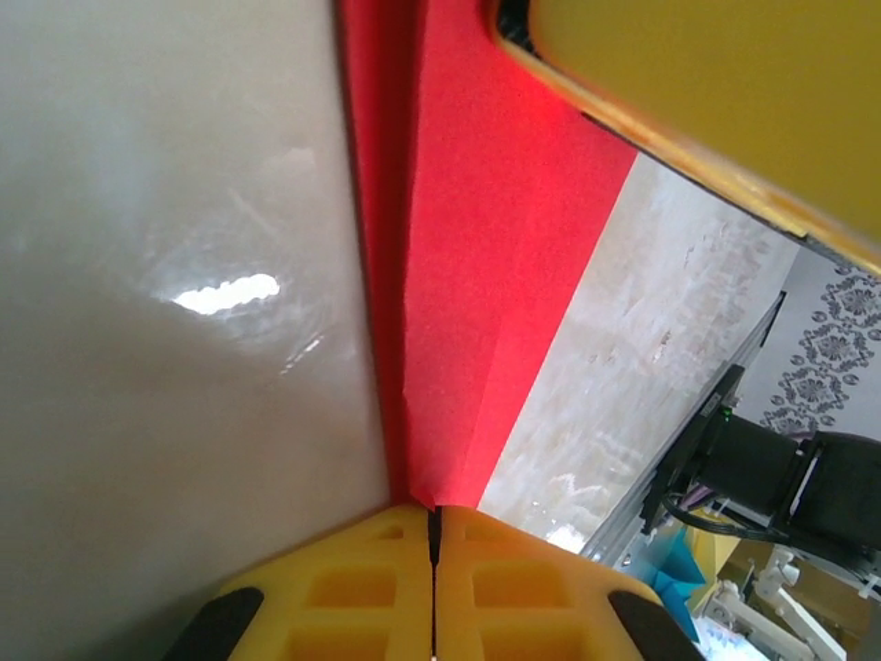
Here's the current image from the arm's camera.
the red paper at (x=505, y=196) approach depth from the gripper tips:
6 millimeters
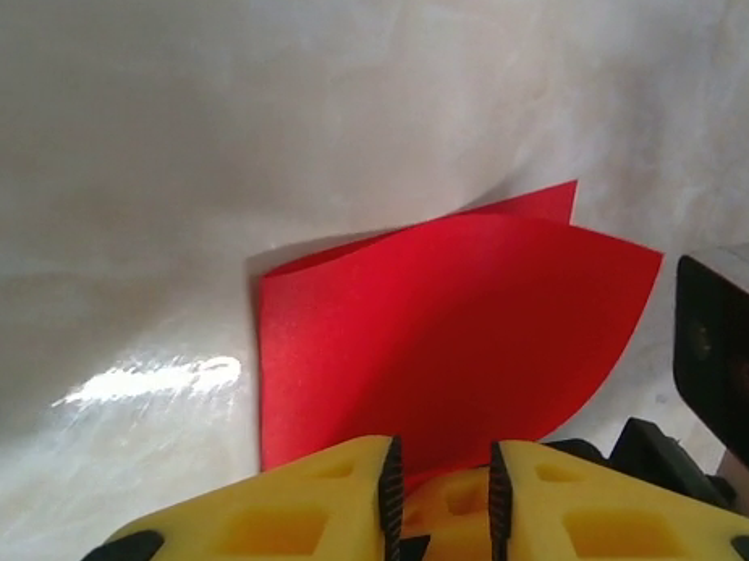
the red paper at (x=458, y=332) approach depth from the gripper tips:
54 millimeters
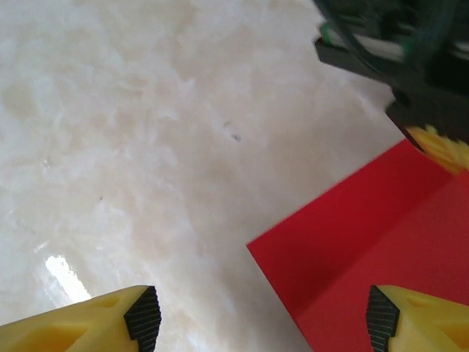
the red paper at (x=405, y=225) approach depth from the gripper tips:
83 millimeters
